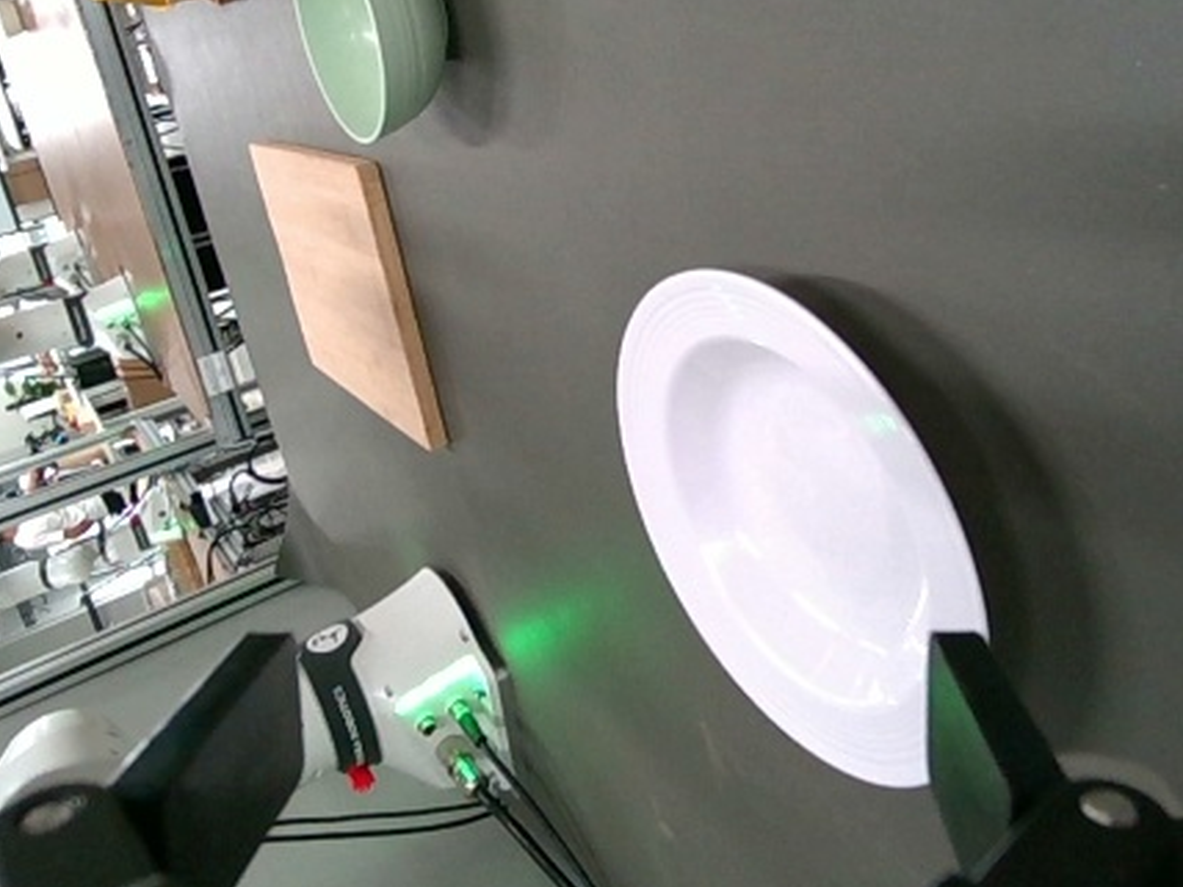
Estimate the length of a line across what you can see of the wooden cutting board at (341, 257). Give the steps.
Real size ≈ 24.0 cm
Edge pixels: (313, 151), (384, 418)
Apparent size = sqrt((384 - 313)^2 + (418 - 151)^2) = 276 px
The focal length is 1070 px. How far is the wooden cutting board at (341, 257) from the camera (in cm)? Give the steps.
Depth = focal length * real size / apparent size = 1070 * 24.0 / 276 = 93.0 cm
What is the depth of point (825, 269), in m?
0.410
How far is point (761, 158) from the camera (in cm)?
41.9
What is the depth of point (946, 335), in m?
0.367
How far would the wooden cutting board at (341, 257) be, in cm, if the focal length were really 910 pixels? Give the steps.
Depth = focal length * real size / apparent size = 910 * 24.0 / 276 = 79.1 cm
